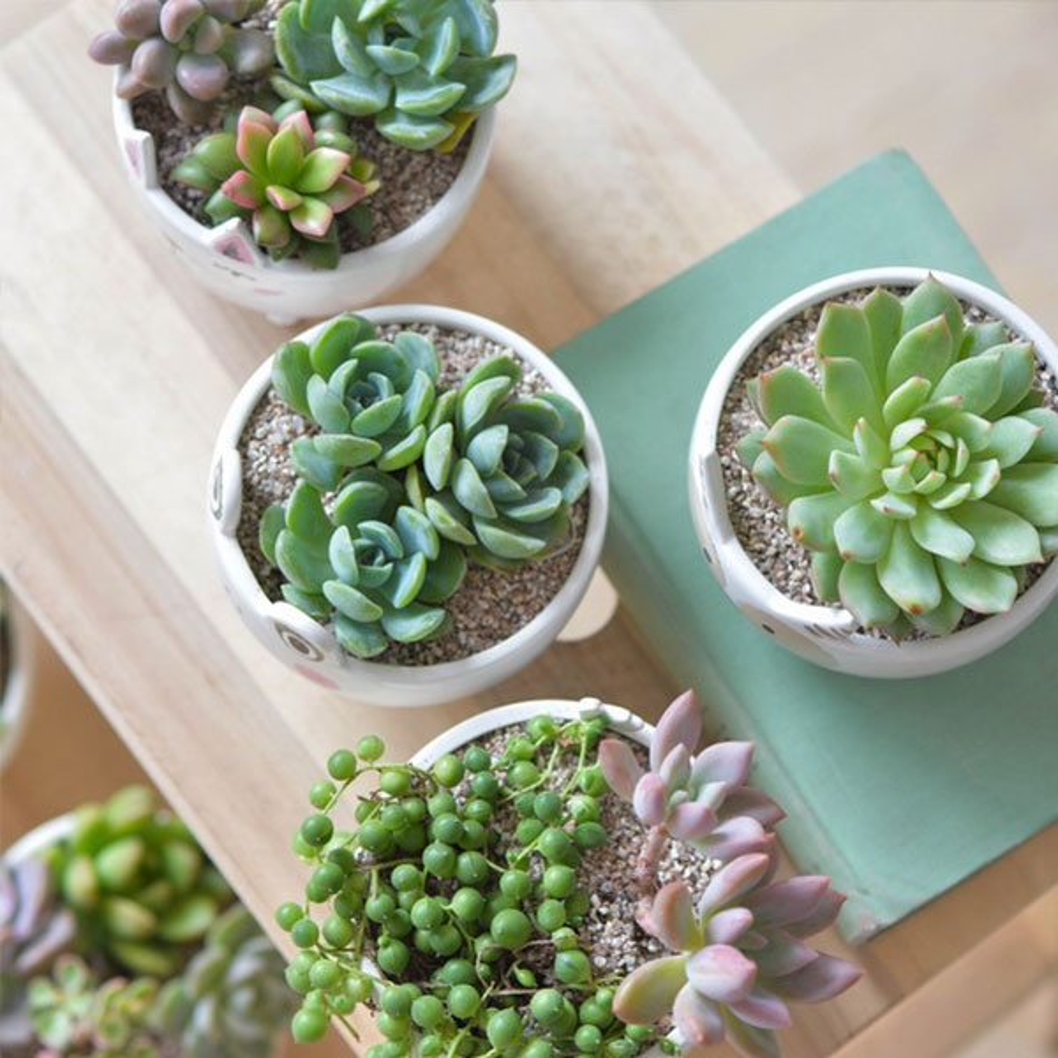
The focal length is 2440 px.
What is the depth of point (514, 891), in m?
0.54
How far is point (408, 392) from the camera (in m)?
0.57
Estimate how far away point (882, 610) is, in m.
0.55
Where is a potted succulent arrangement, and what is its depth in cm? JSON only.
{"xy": [552, 893], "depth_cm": 54.3}
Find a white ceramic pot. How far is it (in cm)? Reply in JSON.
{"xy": [312, 633], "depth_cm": 57.2}
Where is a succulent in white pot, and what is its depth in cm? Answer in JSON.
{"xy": [884, 473], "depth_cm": 54.5}
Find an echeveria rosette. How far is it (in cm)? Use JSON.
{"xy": [501, 468], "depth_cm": 56.8}
